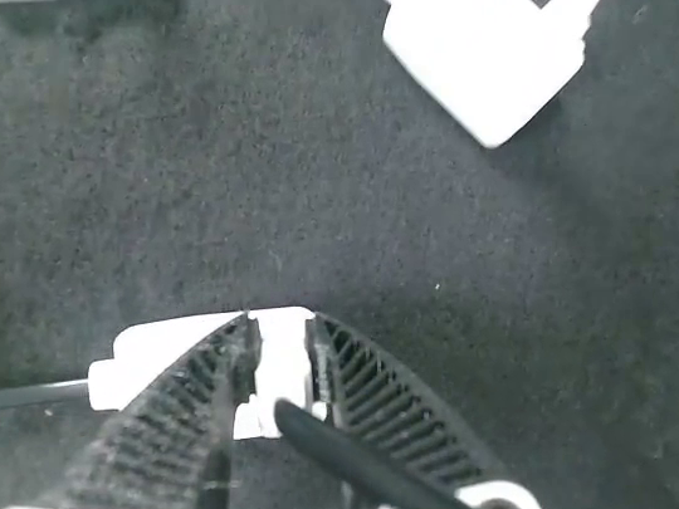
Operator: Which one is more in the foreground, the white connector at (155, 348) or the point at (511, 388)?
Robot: white connector at (155, 348)
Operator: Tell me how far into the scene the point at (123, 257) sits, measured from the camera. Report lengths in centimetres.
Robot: 15.3
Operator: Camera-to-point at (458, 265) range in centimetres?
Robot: 16.4
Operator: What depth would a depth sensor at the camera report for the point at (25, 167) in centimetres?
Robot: 15.2
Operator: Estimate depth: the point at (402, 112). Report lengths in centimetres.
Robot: 16.7
